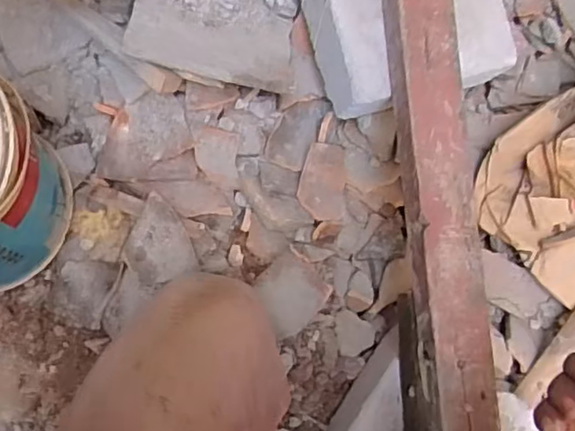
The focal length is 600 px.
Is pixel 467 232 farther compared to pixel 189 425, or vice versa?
pixel 467 232

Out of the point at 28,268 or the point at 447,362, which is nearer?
the point at 447,362

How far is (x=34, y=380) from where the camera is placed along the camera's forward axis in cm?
58.1

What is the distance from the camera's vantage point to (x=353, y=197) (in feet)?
2.347

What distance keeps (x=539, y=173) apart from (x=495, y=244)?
0.103m

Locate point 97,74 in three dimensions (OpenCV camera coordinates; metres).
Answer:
(-0.207, -0.151, 0.676)

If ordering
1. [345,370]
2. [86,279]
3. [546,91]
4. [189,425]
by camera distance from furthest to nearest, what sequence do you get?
1. [546,91]
2. [345,370]
3. [86,279]
4. [189,425]

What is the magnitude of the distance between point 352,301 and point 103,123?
345mm

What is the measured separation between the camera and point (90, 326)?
1.955 feet

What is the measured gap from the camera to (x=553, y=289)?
0.769 m

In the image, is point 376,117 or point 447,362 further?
point 376,117

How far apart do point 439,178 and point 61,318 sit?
1.293ft

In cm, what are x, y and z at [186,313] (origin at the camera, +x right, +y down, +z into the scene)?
(-8.7, 8.6, 50.8)

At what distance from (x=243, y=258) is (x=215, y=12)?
0.263 m

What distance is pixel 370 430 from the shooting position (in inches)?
24.20

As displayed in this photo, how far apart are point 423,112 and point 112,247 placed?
13.32 inches

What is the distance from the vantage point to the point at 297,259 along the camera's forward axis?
2.092ft

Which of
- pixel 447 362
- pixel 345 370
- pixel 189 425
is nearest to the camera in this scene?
pixel 189 425

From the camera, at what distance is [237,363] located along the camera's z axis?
0.496 meters

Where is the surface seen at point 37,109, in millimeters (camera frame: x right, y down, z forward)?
(-266, -110, 656)

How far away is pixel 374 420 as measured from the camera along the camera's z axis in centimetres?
61.6

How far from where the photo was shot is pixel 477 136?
2.465 feet

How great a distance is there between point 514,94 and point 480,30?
15.7cm
